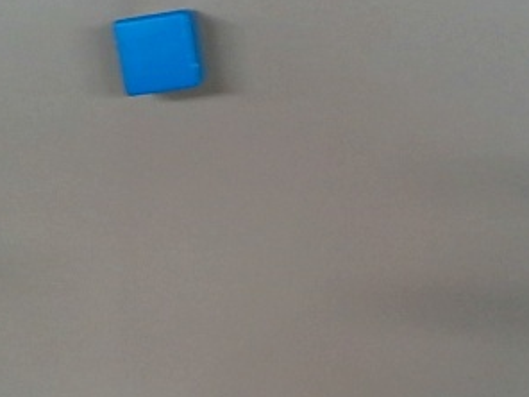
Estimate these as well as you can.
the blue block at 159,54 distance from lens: 45.9 centimeters
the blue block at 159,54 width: 5.4 centimeters
